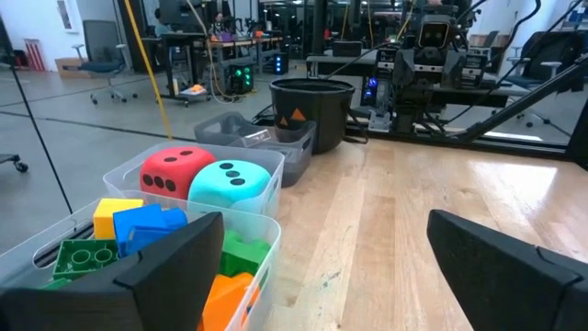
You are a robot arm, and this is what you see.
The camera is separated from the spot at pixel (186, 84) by 432 centimeters.
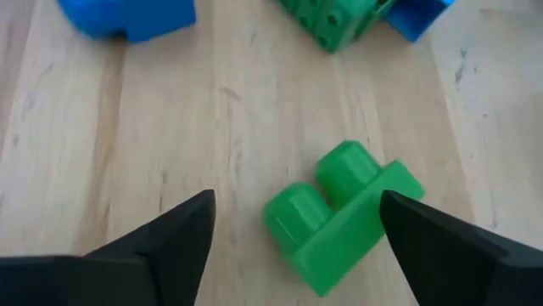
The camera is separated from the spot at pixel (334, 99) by 15 centimeters.
